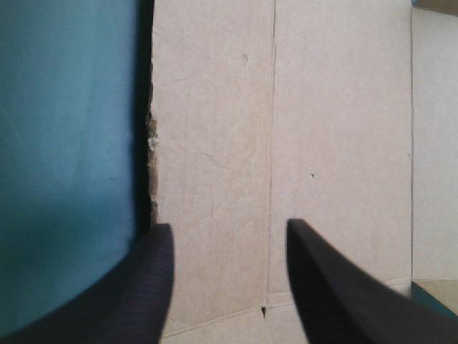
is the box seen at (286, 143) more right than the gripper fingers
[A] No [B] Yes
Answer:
B
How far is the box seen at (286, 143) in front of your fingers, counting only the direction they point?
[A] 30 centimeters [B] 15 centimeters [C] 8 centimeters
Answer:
B
